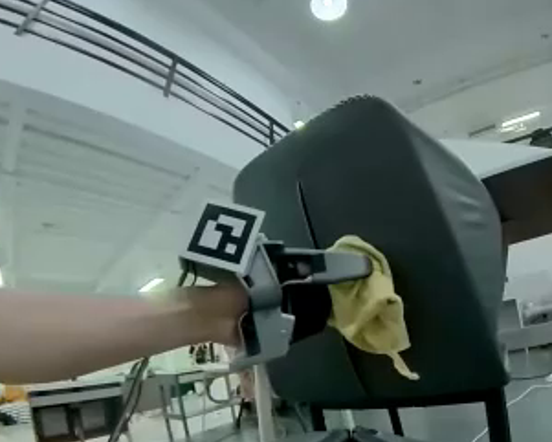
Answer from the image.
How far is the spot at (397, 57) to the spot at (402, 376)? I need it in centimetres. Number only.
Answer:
681
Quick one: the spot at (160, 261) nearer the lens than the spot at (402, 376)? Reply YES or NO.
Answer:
NO
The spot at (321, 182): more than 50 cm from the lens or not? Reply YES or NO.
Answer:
NO
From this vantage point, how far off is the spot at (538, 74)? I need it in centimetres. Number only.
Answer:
482
